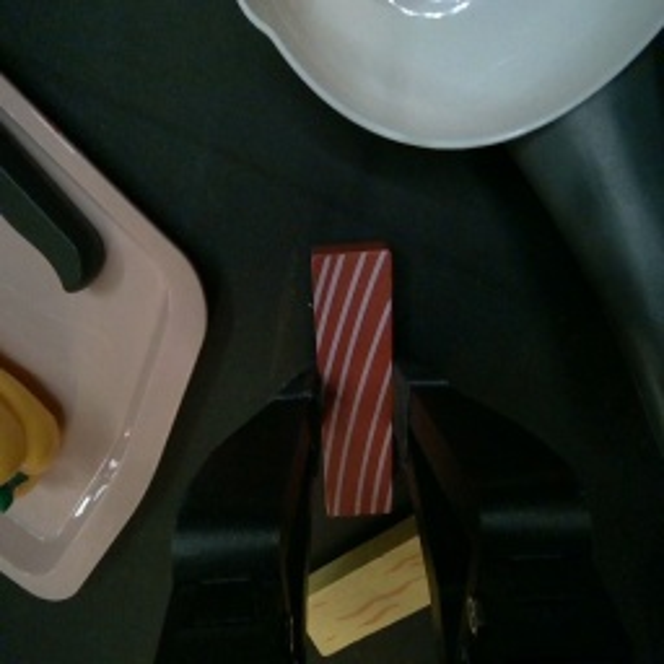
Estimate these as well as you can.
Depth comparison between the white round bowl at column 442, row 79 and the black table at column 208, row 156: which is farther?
The black table is more distant.
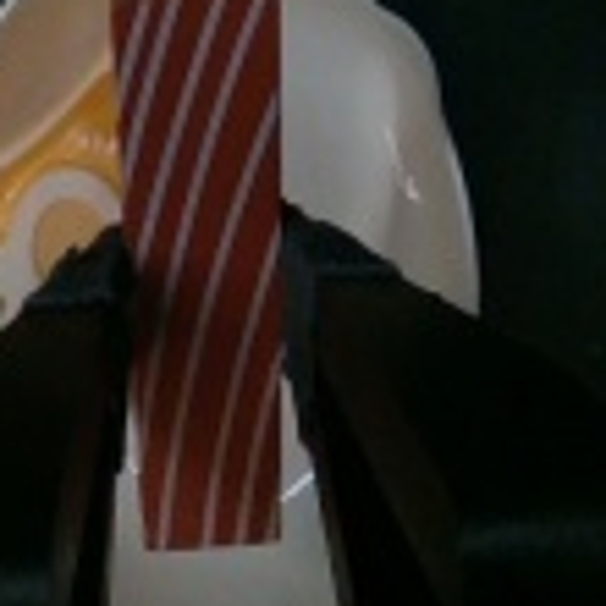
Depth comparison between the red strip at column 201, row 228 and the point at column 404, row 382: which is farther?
The red strip at column 201, row 228 is more distant.
